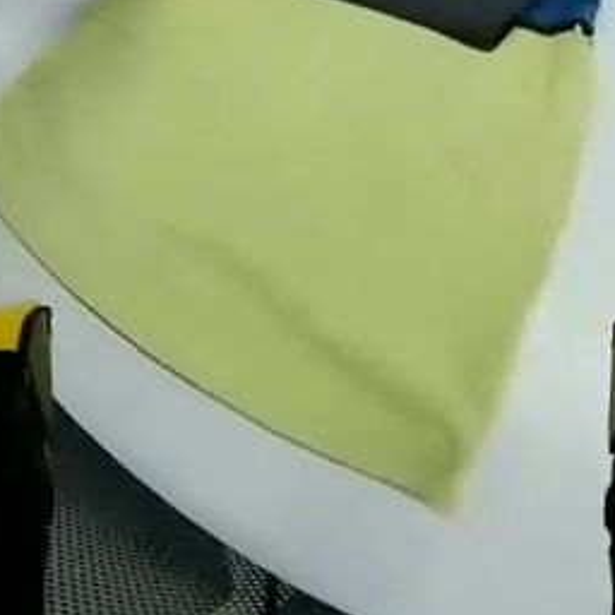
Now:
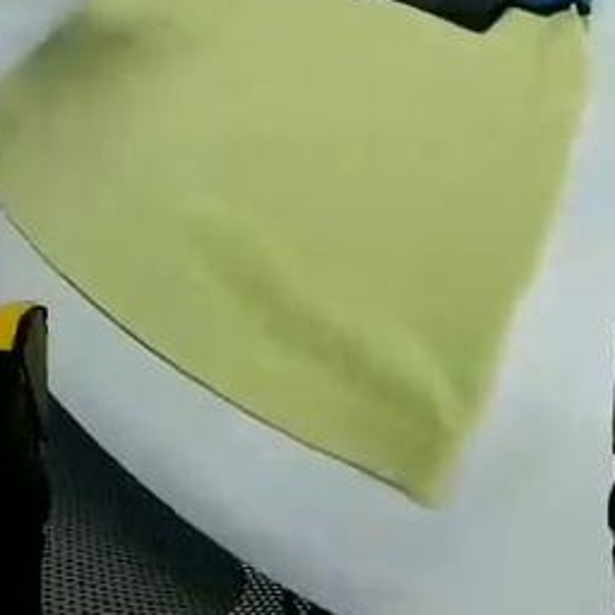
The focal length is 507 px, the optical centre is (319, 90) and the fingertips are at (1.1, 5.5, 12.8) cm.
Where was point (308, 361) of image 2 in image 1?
[315, 371]
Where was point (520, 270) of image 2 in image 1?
[527, 288]
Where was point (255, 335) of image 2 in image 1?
[261, 345]
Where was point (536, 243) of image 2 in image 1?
[543, 259]
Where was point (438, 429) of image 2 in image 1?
[450, 440]
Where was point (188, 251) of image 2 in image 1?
[190, 260]
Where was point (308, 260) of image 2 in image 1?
[312, 272]
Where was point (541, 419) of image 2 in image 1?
[552, 432]
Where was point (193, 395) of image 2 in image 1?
[194, 400]
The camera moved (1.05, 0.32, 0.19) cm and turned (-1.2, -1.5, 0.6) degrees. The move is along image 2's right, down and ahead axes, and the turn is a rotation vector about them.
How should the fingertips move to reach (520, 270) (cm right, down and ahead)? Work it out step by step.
In image 1: (527, 288)
Lens distortion: too large to triangulate
Depth by eye ~ 17.9 cm
Right of the camera ~ 7.9 cm
Down from the camera ~ 7.1 cm
From the fingertips = (right, down, depth) - fingertips = (7.9, 7.1, 17.9) - (1.1, 5.5, 12.8) = (6.8, 1.6, 5.1) cm
Between the fingers? no
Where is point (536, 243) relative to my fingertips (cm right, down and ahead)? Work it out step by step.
In image 1: (543, 259)
Lens distortion: too large to triangulate
Depth by eye ~ 18.4 cm
Right of the camera ~ 8.7 cm
Down from the camera ~ 6.2 cm
From the fingertips = (right, down, depth) - fingertips = (8.7, 6.2, 18.4) - (1.1, 5.5, 12.8) = (7.6, 0.7, 5.6) cm
Between the fingers? no
